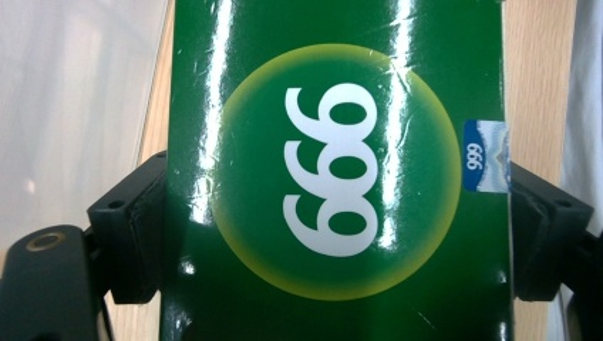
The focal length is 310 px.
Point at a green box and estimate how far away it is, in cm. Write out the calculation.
Location: (336, 237)
Edge pixels: (168, 170), (505, 170)
Apparent span = 505 − 168 = 337 px
True span ≈ 7.5 cm
Depth = focal length × true span ÷ apparent span = 310 × 7.5 ÷ 337 = 6.9 cm
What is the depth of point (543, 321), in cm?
13.1
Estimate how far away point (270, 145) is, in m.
0.07
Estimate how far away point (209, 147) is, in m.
0.07
